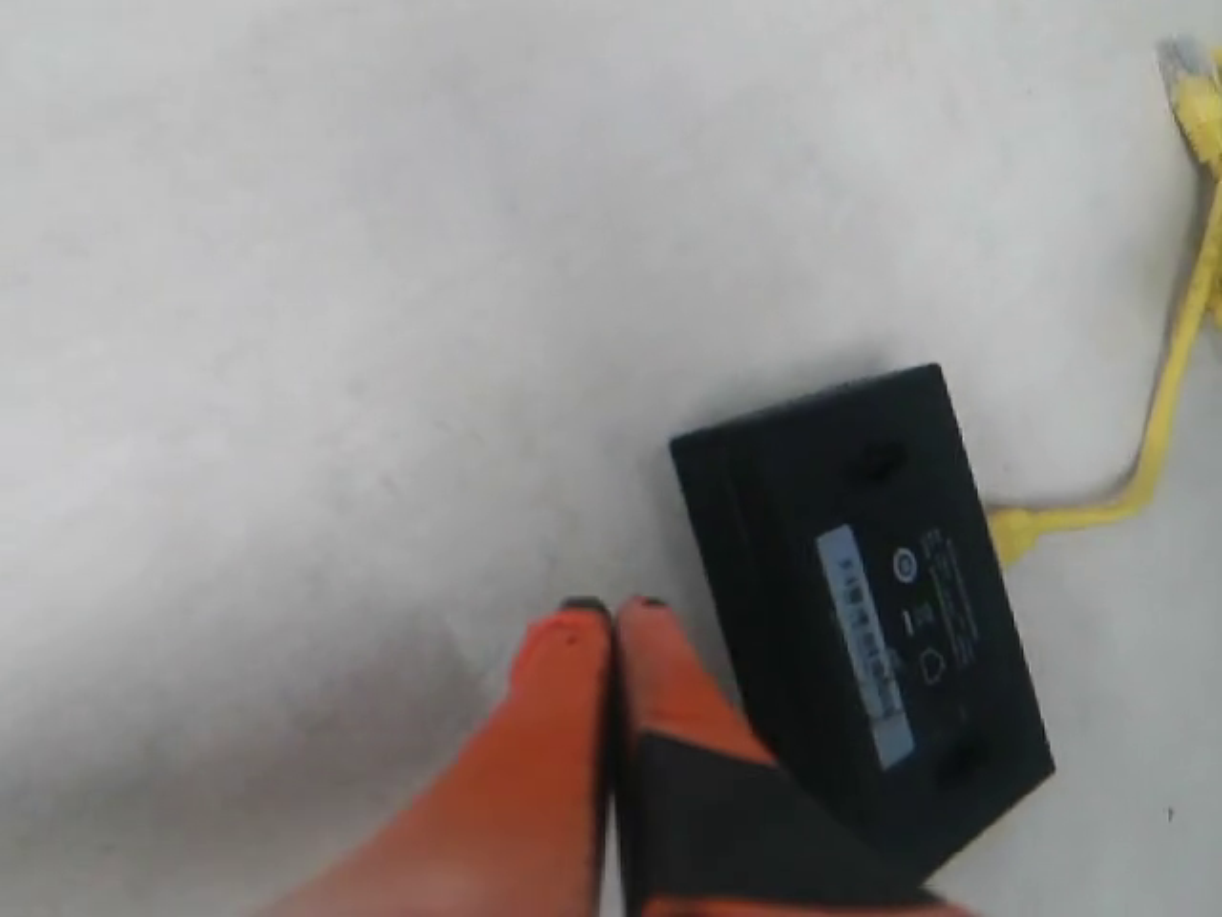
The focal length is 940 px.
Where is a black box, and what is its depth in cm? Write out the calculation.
Pixel: (846, 549)
Edge pixels: (802, 401), (941, 862)
Size in the image = sqrt((941 - 802)^2 + (862 - 401)^2) = 481 px
Physical size: about 8.3 cm
Distance = focal length * physical size / size in the image = 940 * 8.3 / 481 = 16.2 cm
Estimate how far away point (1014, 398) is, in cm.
23.6
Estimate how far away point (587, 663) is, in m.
0.096
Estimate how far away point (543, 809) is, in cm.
7.1
